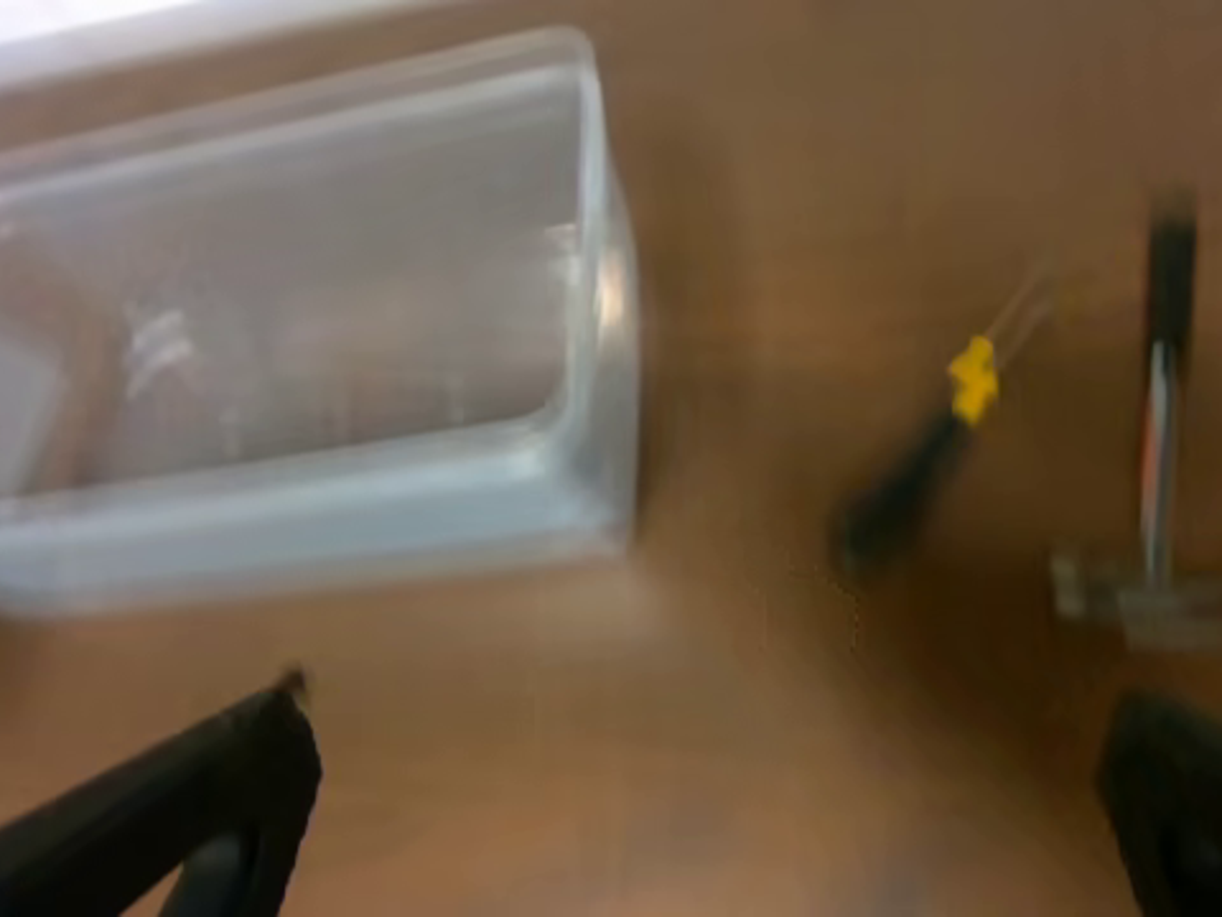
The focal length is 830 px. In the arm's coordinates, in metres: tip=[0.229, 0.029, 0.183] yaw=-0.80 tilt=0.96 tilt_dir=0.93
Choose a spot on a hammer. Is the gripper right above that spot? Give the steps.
Hammer: at (1179, 612)
Going straight down, the gripper lands at: (837, 860)
Gap right in the image ≈ 0.118 m
Gap up in the image ≈ 0.073 m
Image right, in the arm's axes = (cos(yaw), sin(yaw)) = (cos(-0.80), sin(-0.80)) = (0.697, -0.717)
Image up, in the arm's axes = (-sin(yaw), cos(yaw)) = (0.717, 0.697)
Move = gap right × image right + gap up × image up = 0.118 × (0.697, -0.717) + 0.073 × (0.717, 0.697) = (0.135, -0.034) m
New position = tip + move = (0.229, 0.029) + (0.135, -0.034) = (0.364, -0.005) m
Length of the move = √(0.135² + (-0.034)²) = 0.139 m
Lined up (within 0.02 m)? 0.139 ≥ 0.02, so no
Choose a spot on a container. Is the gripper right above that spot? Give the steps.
Container: at (296, 276)
Going straight down, the gripper lands at: (837, 860)
Gap right in the image ≈ -0.261 m
Gap up in the image ≈ 0.278 m
Image right, in the arm's axes = (cos(yaw), sin(yaw)) = (cos(-0.80), sin(-0.80)) = (0.697, -0.717)
Image up, in the arm's axes = (-sin(yaw), cos(yaw)) = (0.717, 0.697)
Move = gap right × image right + gap up × image up = -0.261 × (0.697, -0.717) + 0.278 × (0.717, 0.697) = (0.017, 0.381) m
New position = tip + move = (0.229, 0.029) + (0.017, 0.381) = (0.246, 0.410) m
Length of the move = √(0.017² + 0.381²) = 0.381 m
Lined up (within 0.02 m)? 0.381 ≥ 0.02, so no
